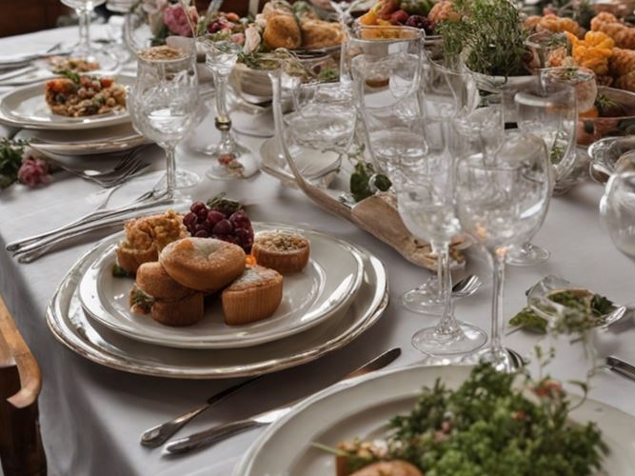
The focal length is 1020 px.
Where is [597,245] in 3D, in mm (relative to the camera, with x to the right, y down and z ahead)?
(404, 10, 1457)

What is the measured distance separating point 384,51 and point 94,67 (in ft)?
3.10

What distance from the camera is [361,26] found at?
1.93 metres

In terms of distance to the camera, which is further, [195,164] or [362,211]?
[195,164]

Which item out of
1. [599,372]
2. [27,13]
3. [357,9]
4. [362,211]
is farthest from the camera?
[27,13]

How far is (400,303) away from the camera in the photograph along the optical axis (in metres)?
1.31

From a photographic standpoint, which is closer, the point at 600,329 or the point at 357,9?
the point at 600,329

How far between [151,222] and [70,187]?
459 millimetres

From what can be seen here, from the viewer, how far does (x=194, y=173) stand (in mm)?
1821

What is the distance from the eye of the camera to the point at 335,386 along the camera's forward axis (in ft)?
3.37

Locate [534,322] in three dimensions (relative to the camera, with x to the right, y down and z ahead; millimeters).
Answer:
(259, 101, 1210)

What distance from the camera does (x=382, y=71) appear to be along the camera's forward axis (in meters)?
1.59

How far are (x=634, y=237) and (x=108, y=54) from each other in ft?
6.09

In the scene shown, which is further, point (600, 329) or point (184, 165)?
point (184, 165)

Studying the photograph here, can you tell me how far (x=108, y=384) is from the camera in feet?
3.91

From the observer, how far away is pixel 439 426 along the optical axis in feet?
2.80

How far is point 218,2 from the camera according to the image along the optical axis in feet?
6.77

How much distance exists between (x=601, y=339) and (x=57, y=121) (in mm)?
1199

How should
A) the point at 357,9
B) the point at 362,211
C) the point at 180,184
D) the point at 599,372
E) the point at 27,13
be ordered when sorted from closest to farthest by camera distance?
the point at 599,372
the point at 362,211
the point at 180,184
the point at 357,9
the point at 27,13

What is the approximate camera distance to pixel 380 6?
82.3 inches

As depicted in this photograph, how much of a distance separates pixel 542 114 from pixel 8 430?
2.61 ft

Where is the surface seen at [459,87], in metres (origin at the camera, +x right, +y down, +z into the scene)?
(0.21, -0.22, 1.51)

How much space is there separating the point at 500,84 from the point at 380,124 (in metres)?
0.37
